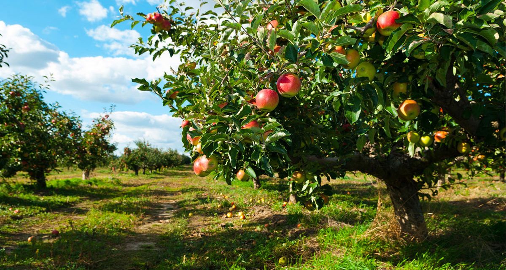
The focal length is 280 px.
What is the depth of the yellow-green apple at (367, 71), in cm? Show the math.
Edges: (355, 71), (376, 71)
True span ≈ 14.6 cm
Span in pixels = 376 - 355 = 21 px
Distance from the camera = focal length · true span / span in pixels = 280 · 14.6 / 21 = 194.7 cm
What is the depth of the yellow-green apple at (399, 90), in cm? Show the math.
Edges: (392, 89), (407, 89)
True span ≈ 12.5 cm
Span in pixels = 407 - 392 = 15 px
Distance from the camera = focal length · true span / span in pixels = 280 · 12.5 / 15 = 233.3 cm
